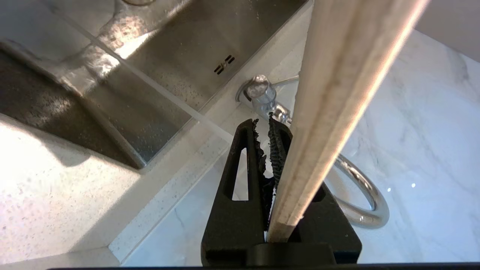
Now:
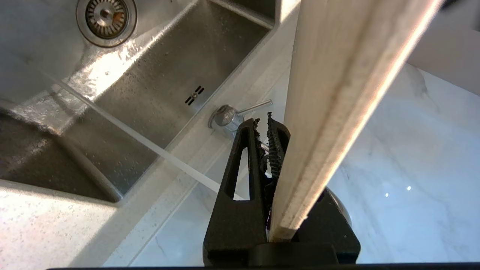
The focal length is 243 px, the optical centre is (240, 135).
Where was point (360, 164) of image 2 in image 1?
[391, 149]
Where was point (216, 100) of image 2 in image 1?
[246, 71]
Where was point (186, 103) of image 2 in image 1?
[215, 72]
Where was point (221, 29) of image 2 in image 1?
out of view
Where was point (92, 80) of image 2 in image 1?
[120, 40]
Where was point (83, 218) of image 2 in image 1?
[109, 181]
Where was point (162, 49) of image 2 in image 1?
[191, 14]
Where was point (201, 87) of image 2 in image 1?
[232, 57]
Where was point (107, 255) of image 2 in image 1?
[126, 223]
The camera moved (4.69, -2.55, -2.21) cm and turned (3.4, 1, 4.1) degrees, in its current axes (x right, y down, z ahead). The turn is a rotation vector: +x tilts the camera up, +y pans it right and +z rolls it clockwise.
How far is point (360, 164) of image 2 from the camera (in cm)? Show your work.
In image 1: (391, 149)
Lens distortion: small
Corrected for the turn = (391, 149) rotated by (-3.4, -1, -4.1) degrees = (387, 153)
Disparity in x = 387 - 360 = 27 px
Pixels from centre = 387 - 240 = 147 px
Depth = (focal length × move right - pixels from centre × move ahead) / disparity = (243 × 4.69 - 147 × (-2.21)) / 27 = (1139.67 - (-324.87)) / 27 = 1464.54 / 27 = 54.2 cm
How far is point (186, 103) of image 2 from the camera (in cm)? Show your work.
In image 1: (215, 72)
Lens distortion: small
Corrected for the turn = (215, 72) rotated by (-3.4, -1, -4.1) degrees = (207, 89)
Disparity in x = 207 - 186 = 21 px
Pixels from centre = 207 - 240 = -33 px
Depth = (focal length × move right - pixels from centre × move ahead) / disparity = (243 × 4.69 - (-33) × (-2.21)) / 21 = (1139.67 - 72.93) / 21 = 1066.74 / 21 = 50.8 cm
